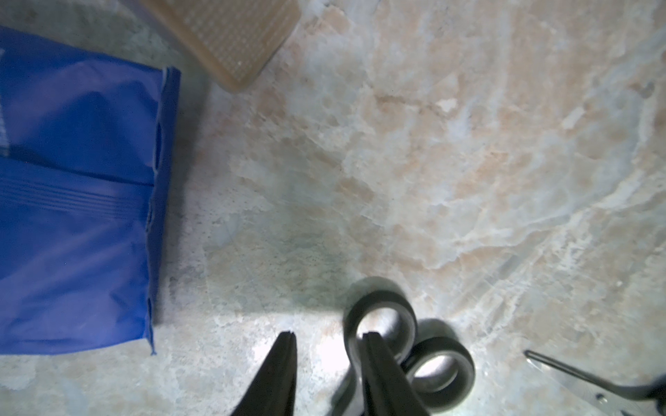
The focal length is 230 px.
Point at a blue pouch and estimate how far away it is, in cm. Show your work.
Position in the image: (88, 107)
Edges: (90, 52), (90, 348)
Size in the image = 348 − 52 = 296 px
Real size ≈ 10.7 cm
Depth = focal length × real size / size in the image = 230 × 10.7 / 296 = 8.3 cm
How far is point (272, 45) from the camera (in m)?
0.087
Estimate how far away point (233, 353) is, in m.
0.115
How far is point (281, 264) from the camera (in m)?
0.109
